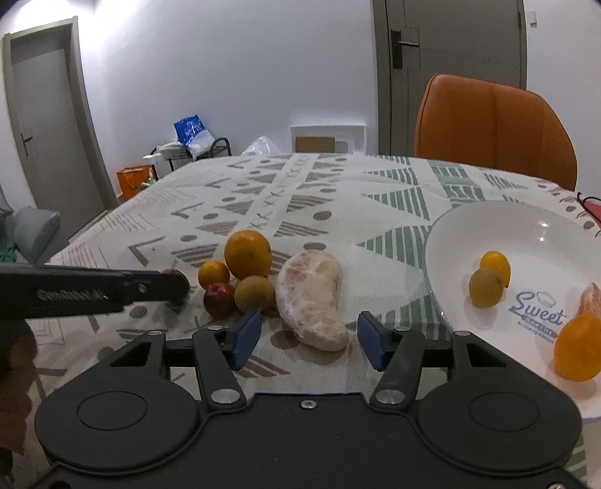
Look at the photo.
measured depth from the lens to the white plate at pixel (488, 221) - 204 mm
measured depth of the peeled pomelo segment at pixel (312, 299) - 177 mm
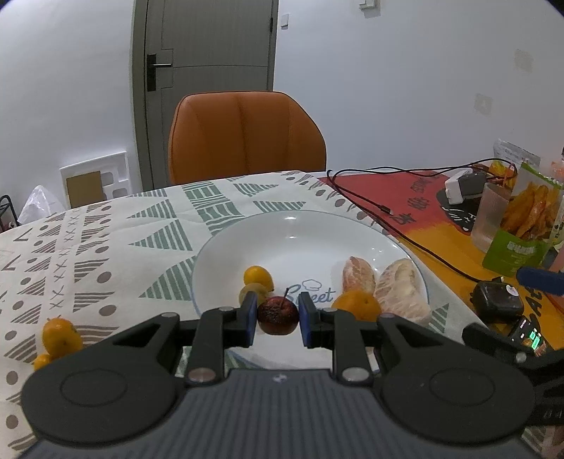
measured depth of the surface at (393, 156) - 889 mm
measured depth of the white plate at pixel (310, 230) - 297 mm
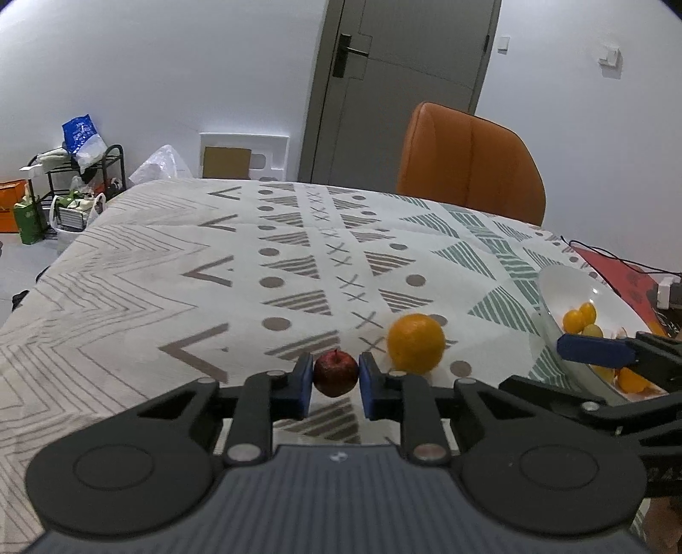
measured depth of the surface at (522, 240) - 422 mm
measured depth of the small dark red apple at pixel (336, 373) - 127 mm
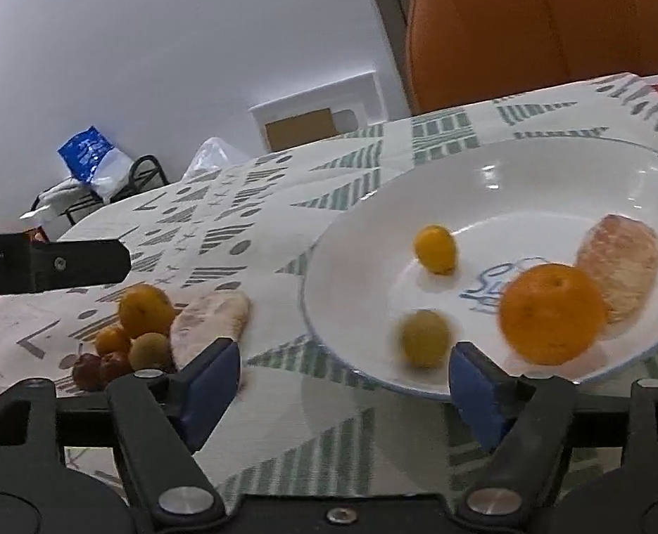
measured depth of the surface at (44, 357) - 362 mm
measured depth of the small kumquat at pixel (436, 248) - 275 mm
